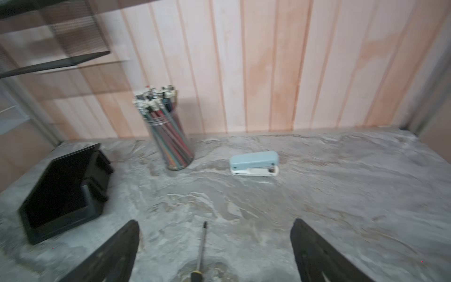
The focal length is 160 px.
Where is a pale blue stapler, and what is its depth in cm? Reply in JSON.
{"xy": [259, 163], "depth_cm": 33.5}
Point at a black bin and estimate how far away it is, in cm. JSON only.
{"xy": [66, 199], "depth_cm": 39.9}
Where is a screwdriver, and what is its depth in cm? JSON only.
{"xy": [196, 272], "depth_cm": 23.3}
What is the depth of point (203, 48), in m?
0.400
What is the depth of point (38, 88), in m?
0.543
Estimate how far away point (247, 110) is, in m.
0.476
